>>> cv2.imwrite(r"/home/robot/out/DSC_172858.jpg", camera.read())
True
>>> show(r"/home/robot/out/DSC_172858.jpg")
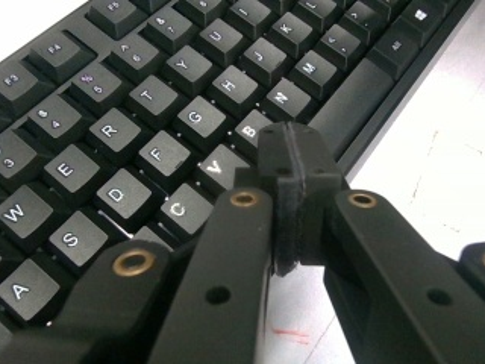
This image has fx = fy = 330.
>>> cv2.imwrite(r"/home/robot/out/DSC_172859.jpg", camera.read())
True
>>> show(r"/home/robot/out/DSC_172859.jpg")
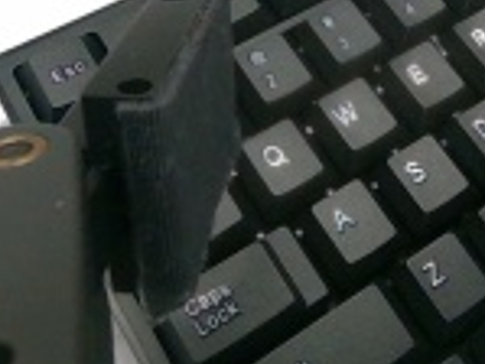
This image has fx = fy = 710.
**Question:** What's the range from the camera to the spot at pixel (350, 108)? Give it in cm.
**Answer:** Roughly 14.9 cm

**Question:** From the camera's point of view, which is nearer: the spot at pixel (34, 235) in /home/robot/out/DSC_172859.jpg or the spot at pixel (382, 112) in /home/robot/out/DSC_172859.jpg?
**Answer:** The spot at pixel (34, 235) in /home/robot/out/DSC_172859.jpg

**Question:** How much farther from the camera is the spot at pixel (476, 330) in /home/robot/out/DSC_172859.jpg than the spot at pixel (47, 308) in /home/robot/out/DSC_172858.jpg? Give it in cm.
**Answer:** 3.8 cm

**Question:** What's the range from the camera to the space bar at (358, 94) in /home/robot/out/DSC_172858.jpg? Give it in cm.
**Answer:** Roughly 12.9 cm

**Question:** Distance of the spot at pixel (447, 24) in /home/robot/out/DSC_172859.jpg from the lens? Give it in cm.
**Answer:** Roughly 16.1 cm

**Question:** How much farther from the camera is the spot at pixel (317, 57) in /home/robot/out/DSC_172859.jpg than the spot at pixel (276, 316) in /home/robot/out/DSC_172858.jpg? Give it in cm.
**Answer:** 4.0 cm

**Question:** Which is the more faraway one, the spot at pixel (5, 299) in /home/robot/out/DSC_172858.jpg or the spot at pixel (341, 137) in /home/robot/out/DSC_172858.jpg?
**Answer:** The spot at pixel (341, 137) in /home/robot/out/DSC_172858.jpg

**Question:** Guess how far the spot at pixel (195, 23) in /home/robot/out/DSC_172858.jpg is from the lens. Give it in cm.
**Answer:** Roughly 13.8 cm

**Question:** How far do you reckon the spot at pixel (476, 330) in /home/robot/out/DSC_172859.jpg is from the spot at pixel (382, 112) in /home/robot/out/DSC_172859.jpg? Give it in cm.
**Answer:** Roughly 4.8 cm

